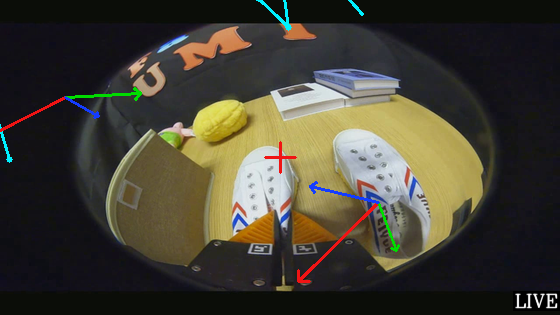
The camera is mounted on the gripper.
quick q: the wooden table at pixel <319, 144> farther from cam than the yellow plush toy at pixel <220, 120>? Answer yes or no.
no
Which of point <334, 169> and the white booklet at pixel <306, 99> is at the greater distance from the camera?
When point <334, 169> and the white booklet at pixel <306, 99> are compared by camera distance, the farther is the white booklet at pixel <306, 99>.
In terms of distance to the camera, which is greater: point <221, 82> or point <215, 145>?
In this photo, of point <221, 82> and point <215, 145>, the more distant one is point <221, 82>.
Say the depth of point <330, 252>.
Point <330, 252> sits 6.2 centimeters from the camera.
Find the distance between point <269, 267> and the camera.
The scene depth at point <269, 267> is 5.2 centimeters.
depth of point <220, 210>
The range from the camera to point <220, 210> is 21.0 centimeters.
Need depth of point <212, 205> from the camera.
Seen from the camera, point <212, 205> lies at a depth of 22.3 centimeters.
